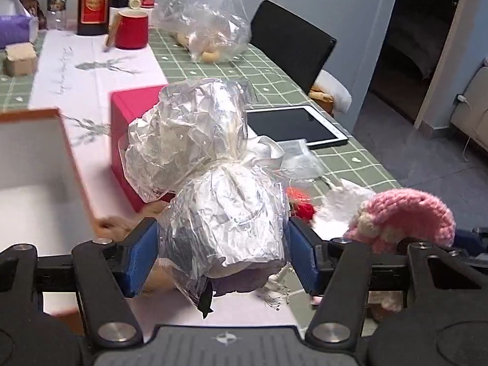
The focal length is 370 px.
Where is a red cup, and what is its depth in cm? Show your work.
Pixel: (132, 29)
Edges: (116, 28), (148, 28)
Size in the image = 148 − 116 = 32 px
Real size ≈ 8.3 cm
Depth = focal length × real size / size in the image = 370 × 8.3 / 32 = 96.0 cm
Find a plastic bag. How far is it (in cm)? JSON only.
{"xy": [203, 9], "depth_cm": 89.0}
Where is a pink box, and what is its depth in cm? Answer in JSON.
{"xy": [127, 104], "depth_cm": 44.9}
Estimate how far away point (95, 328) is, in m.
0.059
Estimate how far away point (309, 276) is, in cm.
10.4
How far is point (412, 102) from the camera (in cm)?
286.9
